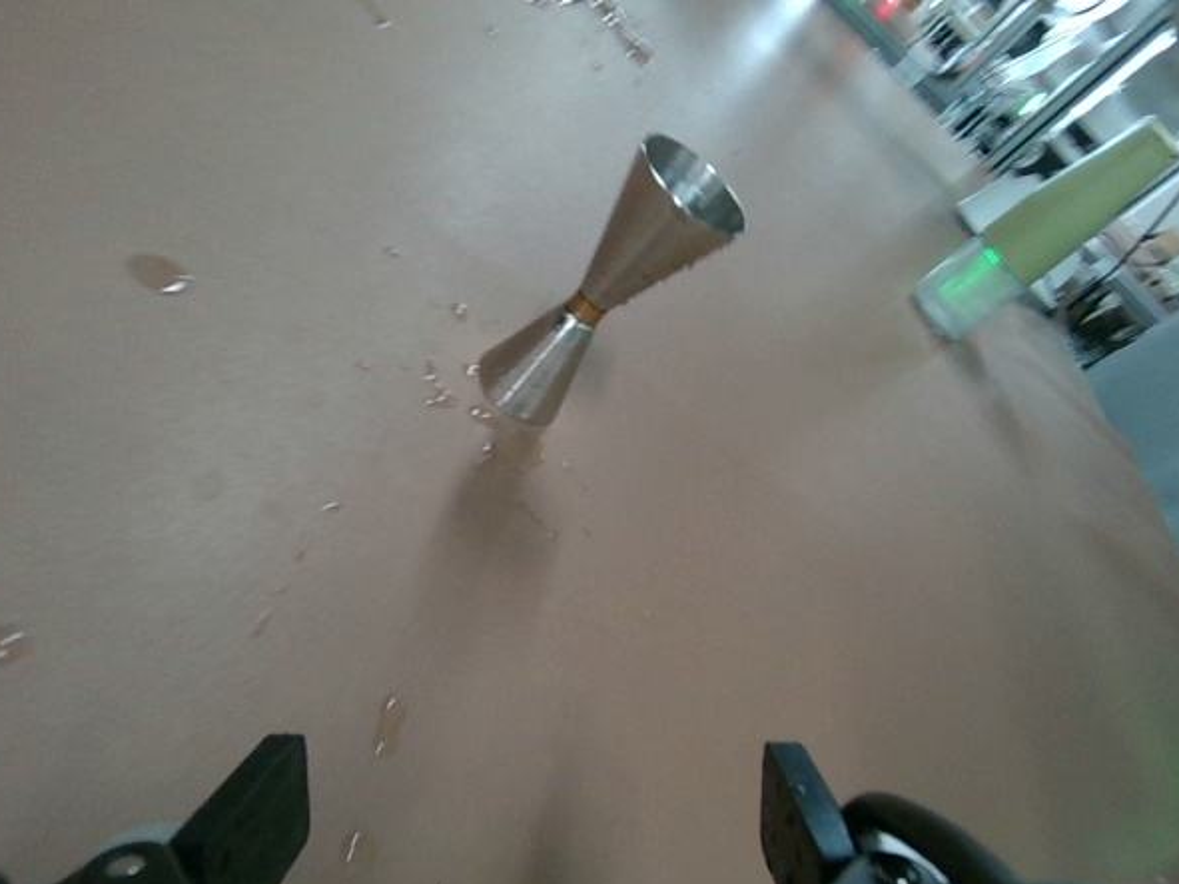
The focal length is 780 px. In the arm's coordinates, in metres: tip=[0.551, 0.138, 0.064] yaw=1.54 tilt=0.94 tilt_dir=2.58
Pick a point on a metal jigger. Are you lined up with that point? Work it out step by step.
Metal jigger: at (673, 214)
Spot straight below the gripper: (404, 853)
Error right in the picture ≈ 0.022 m
Error up in the picture ≈ 0.176 m
Picture right, in the arm's axes = (cos(yaw), sin(yaw)) = (cos(1.54), sin(1.54)) = (0.031, 1.000)
Picture up, in the arm's axes = (-sin(yaw), cos(yaw)) = (-1.000, 0.031)
Move = error right × picture right + error up × picture up = 0.022 × (0.031, 1.000) + 0.176 × (-1.000, 0.031) = (-0.175, 0.027) m
New position = tip + move = (0.551, 0.138) + (-0.175, 0.027) = (0.376, 0.165) m
Distance to move = √((-0.175)² + 0.027²) = 0.177 m
Lined up (within 0.02 m)? 0.177 ≥ 0.02, so no
